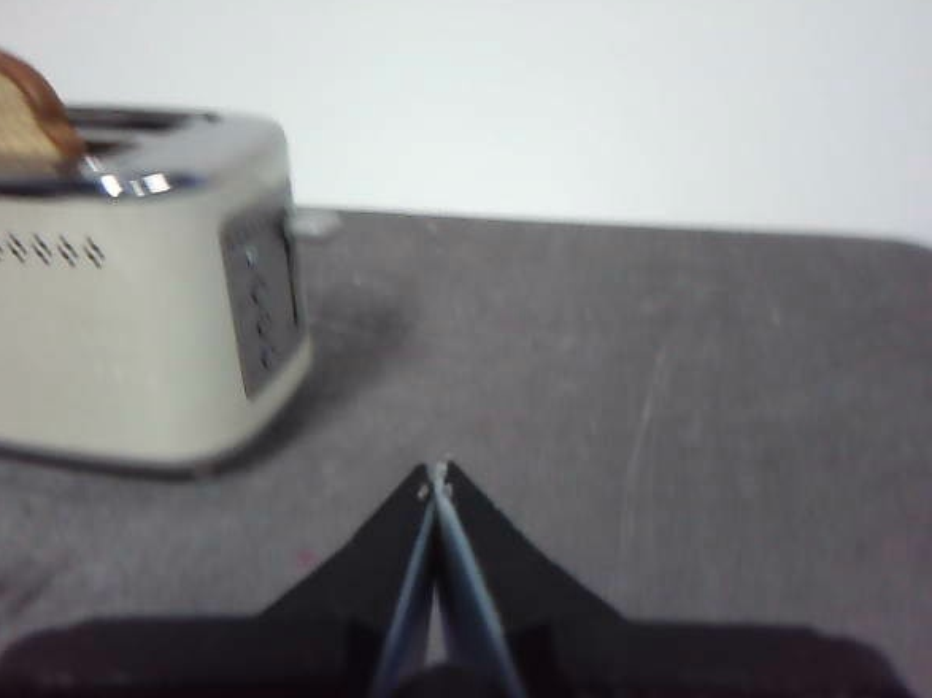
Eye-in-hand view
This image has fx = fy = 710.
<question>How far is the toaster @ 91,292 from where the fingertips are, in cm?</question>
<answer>27.7 cm</answer>
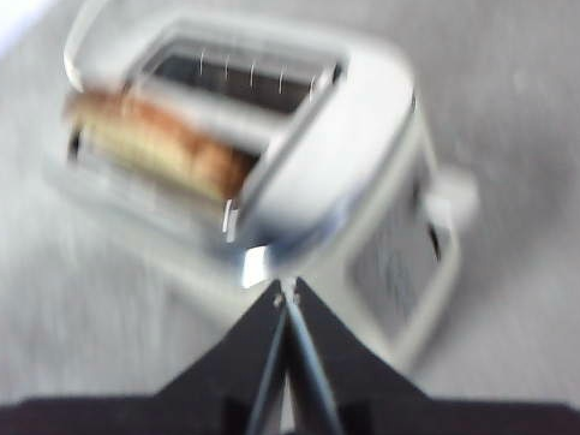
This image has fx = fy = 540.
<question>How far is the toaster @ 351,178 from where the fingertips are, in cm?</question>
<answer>13.7 cm</answer>
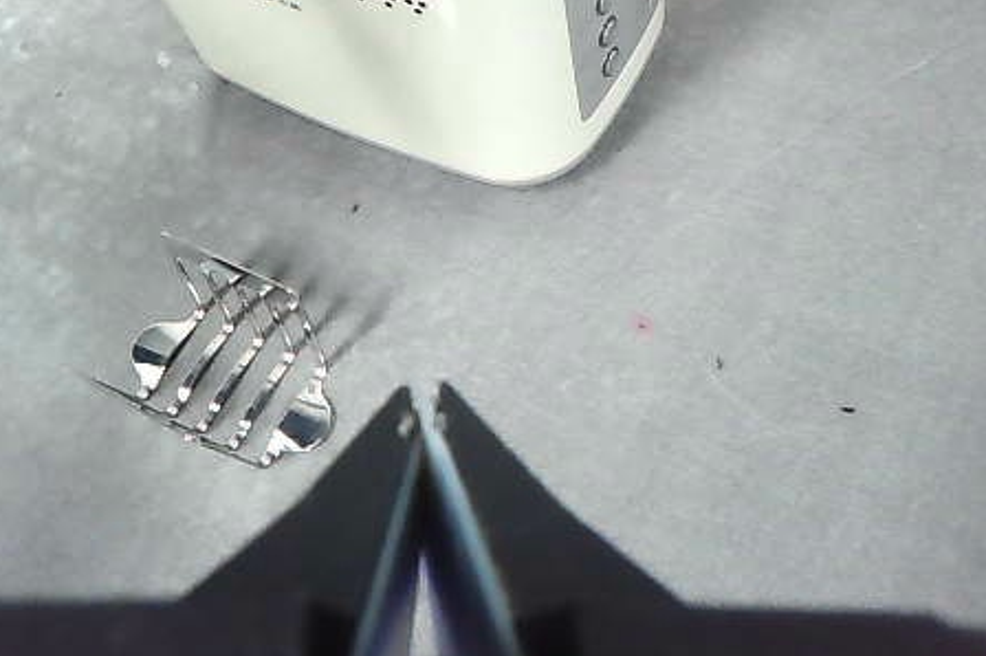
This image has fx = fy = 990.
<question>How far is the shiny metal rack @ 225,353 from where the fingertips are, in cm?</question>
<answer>37.3 cm</answer>
